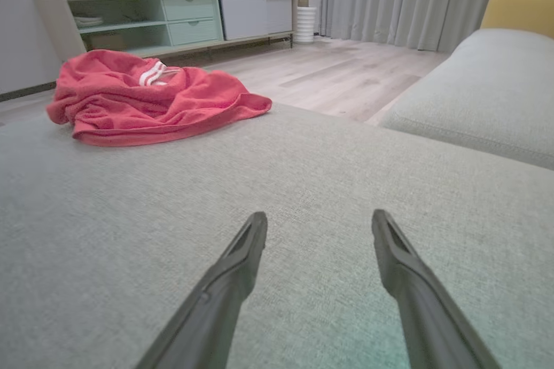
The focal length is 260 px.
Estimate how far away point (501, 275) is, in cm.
14.9
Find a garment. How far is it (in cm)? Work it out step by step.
Location: (143, 99)
Edges: (55, 88), (232, 122)
Apparent size = √((232 − 55)² + (122 − 88)²) = 180 px
Real size ≈ 19.3 cm
Distance from the camera = focal length × real size ÷ apparent size = 260 × 19.3 ÷ 180 = 27.9 cm
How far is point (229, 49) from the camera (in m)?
2.609
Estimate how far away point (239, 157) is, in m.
0.246
